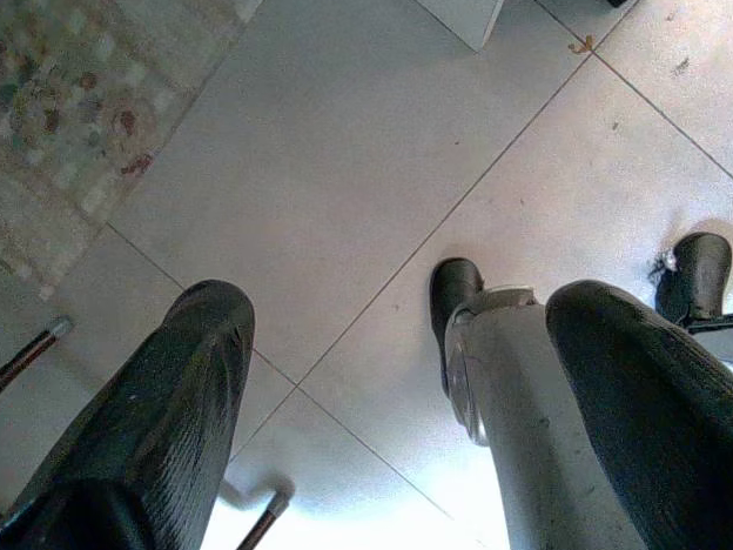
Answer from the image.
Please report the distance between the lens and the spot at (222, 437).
about 8.3 cm
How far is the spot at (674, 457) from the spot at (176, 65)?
about 68.8 cm
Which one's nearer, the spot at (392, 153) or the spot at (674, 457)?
the spot at (674, 457)
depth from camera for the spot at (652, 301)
about 60.9 cm
